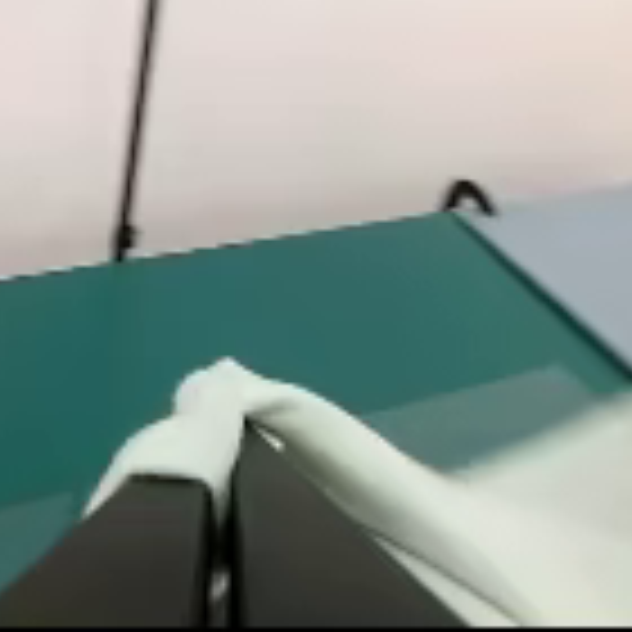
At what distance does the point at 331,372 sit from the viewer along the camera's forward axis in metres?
1.223

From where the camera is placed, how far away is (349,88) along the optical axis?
1.855 m

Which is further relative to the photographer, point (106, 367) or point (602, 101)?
point (602, 101)

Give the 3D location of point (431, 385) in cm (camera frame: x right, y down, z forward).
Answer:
(12.9, 7.9, 124.7)

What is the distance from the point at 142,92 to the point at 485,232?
524mm

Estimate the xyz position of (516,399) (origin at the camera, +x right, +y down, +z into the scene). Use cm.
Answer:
(22.8, 9.5, 126.8)

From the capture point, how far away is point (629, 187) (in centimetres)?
180.0

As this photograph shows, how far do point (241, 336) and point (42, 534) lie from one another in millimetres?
371

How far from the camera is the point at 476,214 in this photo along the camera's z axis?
1603mm

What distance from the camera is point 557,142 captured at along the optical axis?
7.564 ft

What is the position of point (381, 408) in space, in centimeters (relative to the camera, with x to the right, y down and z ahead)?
(7.0, 10.0, 119.4)

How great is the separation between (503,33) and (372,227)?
686 millimetres

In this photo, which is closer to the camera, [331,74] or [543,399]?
[543,399]

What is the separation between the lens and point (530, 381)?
130.5 cm

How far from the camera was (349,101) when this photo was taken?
1.876 m

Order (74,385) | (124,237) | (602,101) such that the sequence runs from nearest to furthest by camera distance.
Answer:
(74,385)
(124,237)
(602,101)

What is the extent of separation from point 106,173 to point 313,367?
0.617m

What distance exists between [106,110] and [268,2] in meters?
0.301

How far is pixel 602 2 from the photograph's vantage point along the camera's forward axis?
6.888ft

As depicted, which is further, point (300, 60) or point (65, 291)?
point (300, 60)

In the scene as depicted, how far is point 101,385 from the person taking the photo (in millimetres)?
1105

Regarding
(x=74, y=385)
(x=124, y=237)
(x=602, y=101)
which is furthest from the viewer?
(x=602, y=101)

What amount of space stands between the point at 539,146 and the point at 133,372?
1.385 m
